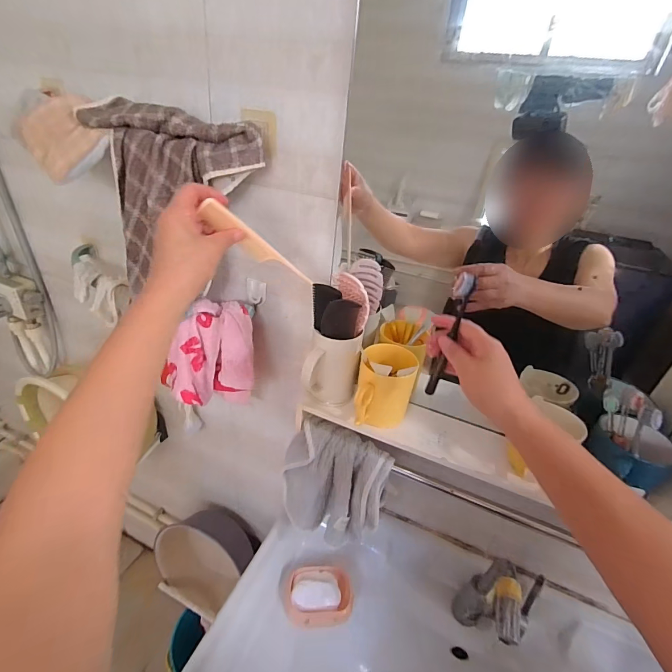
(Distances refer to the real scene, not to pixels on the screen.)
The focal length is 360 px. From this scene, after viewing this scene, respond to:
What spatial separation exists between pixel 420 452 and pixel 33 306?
1009 millimetres

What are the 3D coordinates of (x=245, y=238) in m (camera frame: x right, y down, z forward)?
(-0.102, -0.110, 0.411)

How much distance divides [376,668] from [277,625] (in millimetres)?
194

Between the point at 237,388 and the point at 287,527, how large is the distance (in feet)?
1.112

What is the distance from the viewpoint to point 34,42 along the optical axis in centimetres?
59.9

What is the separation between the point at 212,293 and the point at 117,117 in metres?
0.286

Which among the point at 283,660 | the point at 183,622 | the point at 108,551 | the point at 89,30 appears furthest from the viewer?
the point at 183,622

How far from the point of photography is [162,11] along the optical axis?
503 mm

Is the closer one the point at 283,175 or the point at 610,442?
the point at 610,442

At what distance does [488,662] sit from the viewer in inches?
26.44

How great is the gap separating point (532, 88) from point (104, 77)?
2.284 metres

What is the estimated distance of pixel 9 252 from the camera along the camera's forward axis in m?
0.906

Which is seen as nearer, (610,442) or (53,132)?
(610,442)

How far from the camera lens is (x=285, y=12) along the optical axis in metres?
0.446

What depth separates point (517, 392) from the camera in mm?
346

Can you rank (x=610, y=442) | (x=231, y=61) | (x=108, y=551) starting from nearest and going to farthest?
(x=108, y=551) < (x=610, y=442) < (x=231, y=61)

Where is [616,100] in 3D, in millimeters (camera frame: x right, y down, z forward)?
(1477, -1240, 1921)

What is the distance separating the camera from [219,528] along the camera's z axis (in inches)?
39.83

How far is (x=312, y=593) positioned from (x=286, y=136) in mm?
771

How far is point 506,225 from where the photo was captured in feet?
3.110

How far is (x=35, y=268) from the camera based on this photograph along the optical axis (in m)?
0.912

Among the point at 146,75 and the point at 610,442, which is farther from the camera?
the point at 146,75

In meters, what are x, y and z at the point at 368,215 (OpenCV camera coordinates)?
(0.070, -0.259, 0.780)
